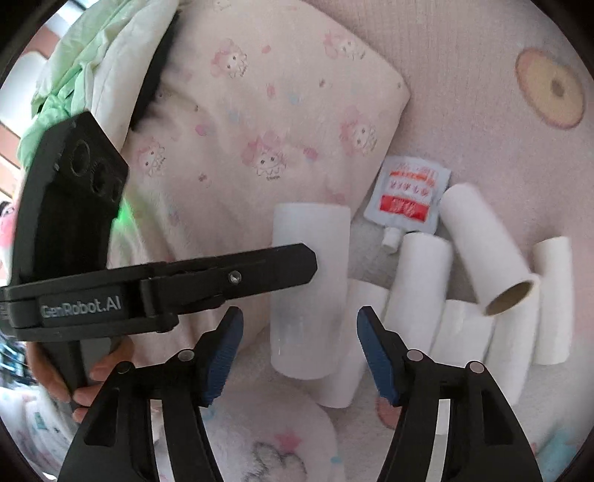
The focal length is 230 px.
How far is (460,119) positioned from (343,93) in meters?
0.114

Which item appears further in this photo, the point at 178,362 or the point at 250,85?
the point at 250,85

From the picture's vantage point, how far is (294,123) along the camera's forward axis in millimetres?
178

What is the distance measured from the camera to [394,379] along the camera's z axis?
65 mm

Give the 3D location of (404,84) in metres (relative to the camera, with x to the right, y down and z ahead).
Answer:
(0.111, -0.173, 0.176)

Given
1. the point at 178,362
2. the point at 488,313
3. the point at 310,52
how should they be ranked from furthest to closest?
the point at 310,52 > the point at 488,313 > the point at 178,362

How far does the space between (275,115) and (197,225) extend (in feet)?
0.373

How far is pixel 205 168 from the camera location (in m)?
0.172

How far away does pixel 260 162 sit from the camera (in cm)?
18.3

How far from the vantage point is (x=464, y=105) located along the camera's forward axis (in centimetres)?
13.9

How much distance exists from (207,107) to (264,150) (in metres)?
0.069

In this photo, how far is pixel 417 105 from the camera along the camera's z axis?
176mm

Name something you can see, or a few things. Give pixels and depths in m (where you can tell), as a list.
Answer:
- pillow (267,122): 0.176 m
- spouted pouch (408,193)

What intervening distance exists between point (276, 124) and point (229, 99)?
50 millimetres

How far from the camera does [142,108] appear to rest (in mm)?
162

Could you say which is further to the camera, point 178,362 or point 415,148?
point 415,148

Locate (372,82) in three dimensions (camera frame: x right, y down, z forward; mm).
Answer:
(71, -159, 168)

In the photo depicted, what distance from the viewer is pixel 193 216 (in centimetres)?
16.9
